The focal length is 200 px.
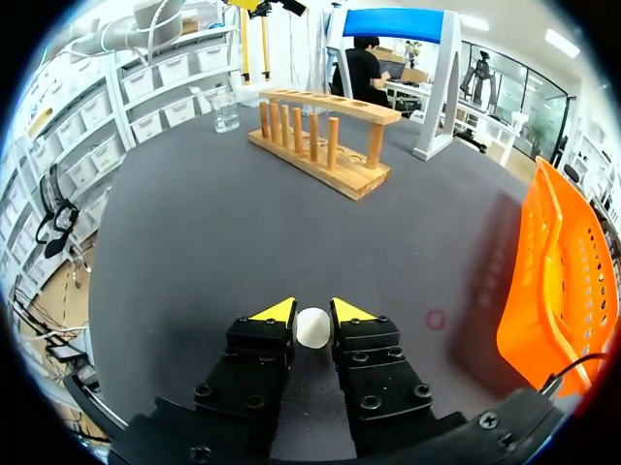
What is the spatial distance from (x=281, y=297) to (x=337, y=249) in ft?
0.194

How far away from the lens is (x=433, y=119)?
23.6 cm

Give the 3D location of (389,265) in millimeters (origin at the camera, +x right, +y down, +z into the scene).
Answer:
(59, 31, 151)

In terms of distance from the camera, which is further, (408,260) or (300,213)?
(300,213)

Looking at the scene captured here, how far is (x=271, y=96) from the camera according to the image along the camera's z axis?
269mm

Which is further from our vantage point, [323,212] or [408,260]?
[323,212]

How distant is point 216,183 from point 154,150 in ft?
1.142

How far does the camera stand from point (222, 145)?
332 mm

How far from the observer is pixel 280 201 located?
0.210m

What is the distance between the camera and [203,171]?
0.267 meters

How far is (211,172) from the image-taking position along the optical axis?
0.262m

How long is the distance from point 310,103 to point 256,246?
182 millimetres

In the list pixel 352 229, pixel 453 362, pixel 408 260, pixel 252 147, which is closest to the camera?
pixel 453 362

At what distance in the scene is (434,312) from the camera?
120 mm

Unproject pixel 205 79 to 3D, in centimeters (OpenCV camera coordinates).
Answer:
(-97.5, -130.3, 128.1)

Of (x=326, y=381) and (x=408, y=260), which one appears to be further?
(x=408, y=260)

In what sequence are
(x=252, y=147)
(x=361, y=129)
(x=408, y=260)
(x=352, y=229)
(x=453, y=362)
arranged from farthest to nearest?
(x=361, y=129), (x=252, y=147), (x=352, y=229), (x=408, y=260), (x=453, y=362)

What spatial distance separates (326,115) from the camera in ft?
1.390

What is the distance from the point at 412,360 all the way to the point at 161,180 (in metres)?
0.390

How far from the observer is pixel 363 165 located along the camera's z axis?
0.759 feet

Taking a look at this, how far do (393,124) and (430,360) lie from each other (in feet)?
1.457

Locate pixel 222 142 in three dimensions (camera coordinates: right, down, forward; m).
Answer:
(-0.176, -0.160, 0.342)

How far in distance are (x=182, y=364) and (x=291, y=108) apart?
0.585 metres
